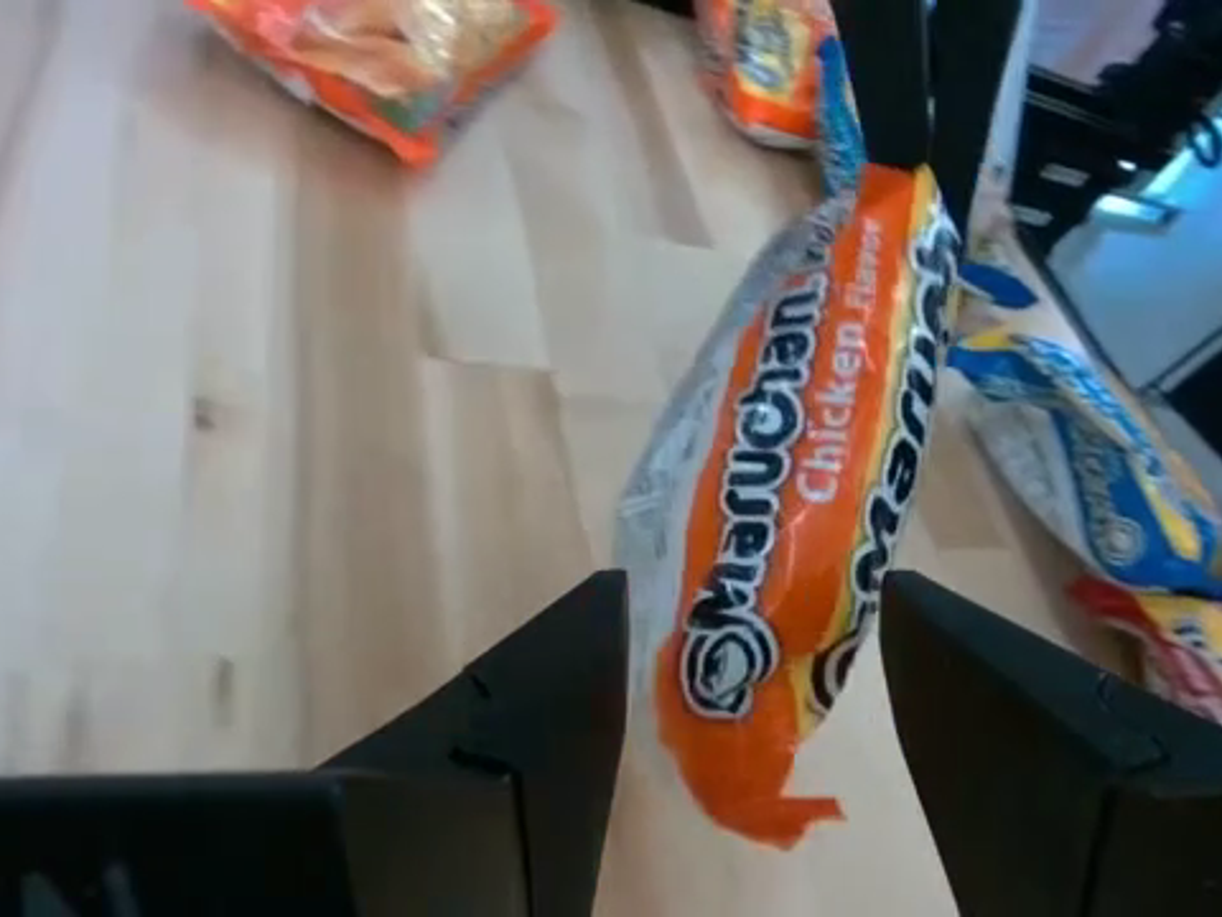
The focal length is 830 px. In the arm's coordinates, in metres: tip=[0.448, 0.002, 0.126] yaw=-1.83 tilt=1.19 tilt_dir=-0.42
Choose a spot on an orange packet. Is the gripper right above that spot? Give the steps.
Orange packet: at (805, 485)
Going straight down, the gripper lands at: (751, 616)
Gap right in the picture ~ 0.004 m
Gap up in the picture ~ 0.015 m
Picture right, in the arm's axes = (cos(yaw), sin(yaw)) = (cos(-1.83), sin(-1.83)) = (-0.256, -0.967)
Picture up, in the arm's axes = (-sin(yaw), cos(yaw)) = (0.967, -0.256)
Move = gap right * picture right + gap up * picture up = 0.004 * (-0.256, -0.967) + 0.015 * (0.967, -0.256) = (0.013, -0.008) m
Target = tip + move = (0.448, 0.002) + (0.013, -0.008) = (0.461, -0.006) m
Length of the move = sqrt(0.013**2 + (-0.008)**2) = 0.015 m
Lined up (within 0.02 m)? 0.015 < 0.02, so yes
